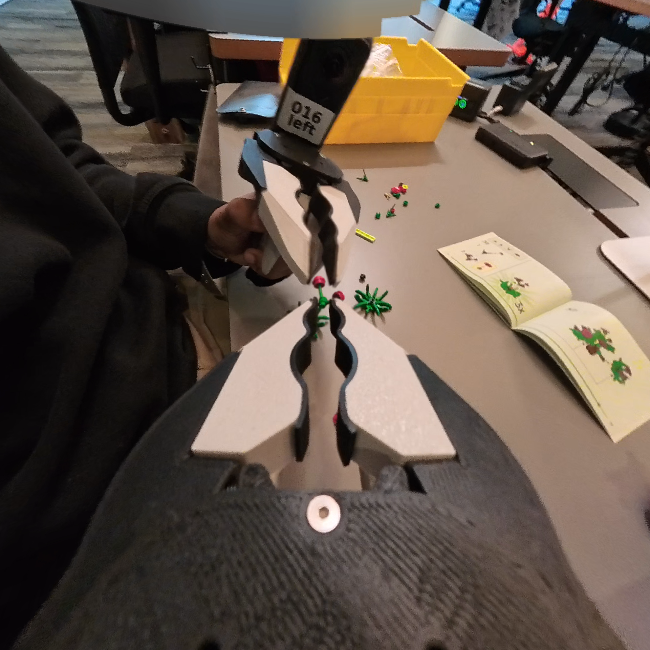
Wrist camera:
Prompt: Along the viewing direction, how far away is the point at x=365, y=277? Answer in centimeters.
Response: 33.1 cm

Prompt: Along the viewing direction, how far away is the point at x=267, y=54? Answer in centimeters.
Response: 60.4 cm

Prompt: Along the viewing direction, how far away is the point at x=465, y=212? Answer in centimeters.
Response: 42.6 cm

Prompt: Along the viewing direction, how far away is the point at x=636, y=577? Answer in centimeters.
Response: 19.9 cm

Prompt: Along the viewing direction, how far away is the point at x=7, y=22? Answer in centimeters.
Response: 263.1 cm

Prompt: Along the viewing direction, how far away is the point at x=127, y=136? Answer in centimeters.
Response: 172.4 cm

